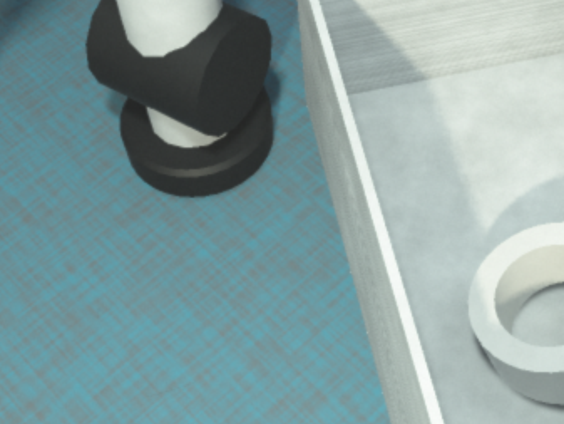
Need to know if point column 526, row 418 is further from the camera than point column 528, row 32. Reply YES or NO.
Answer:
NO
If I'm looking through this camera, how far away is point column 44, row 225? Reply in plain English.
Answer:
Approximately 77.8 cm.
How far is point column 476, row 104 from me, looking through this camera? Reply in plain English.
Answer:
Maybe 81.0 cm.
For the log: distance between point column 44, row 225 and point column 528, row 32? Reply in plain English.
Answer:
They're about 42.0 cm apart.
Compute the depth of point column 429, row 220 in camera coordinates. Reply in plain English.
Answer:
Depth: 75.0 cm.
Between point column 429, row 220 and point column 509, row 139, what's the distance? Reply in plain English.
Answer:
Approximately 10.1 cm.
Need depth of point column 457, row 109 from the camera. Reply in plain English.
Answer:
Maybe 80.8 cm.
